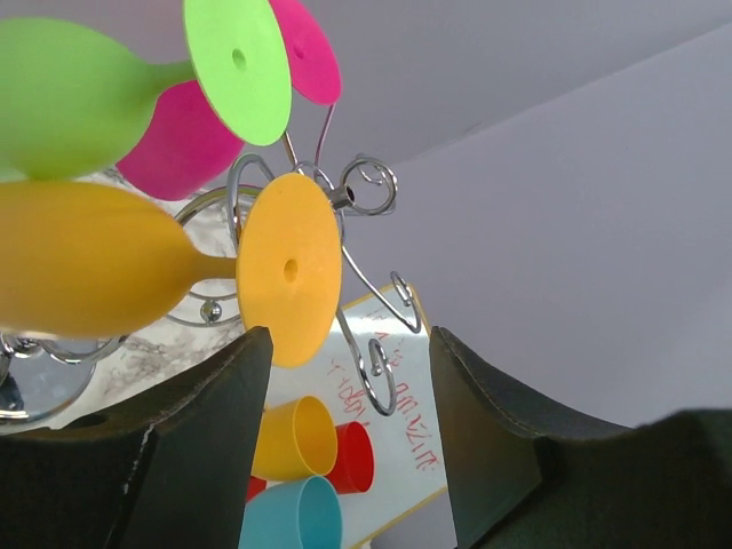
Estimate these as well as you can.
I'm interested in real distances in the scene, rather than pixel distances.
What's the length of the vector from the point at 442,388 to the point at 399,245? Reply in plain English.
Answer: Just about 75.3 centimeters.
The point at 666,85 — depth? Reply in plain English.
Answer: Its depth is about 71.0 centimeters.
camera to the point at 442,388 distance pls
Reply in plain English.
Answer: It's 12.2 centimeters away.
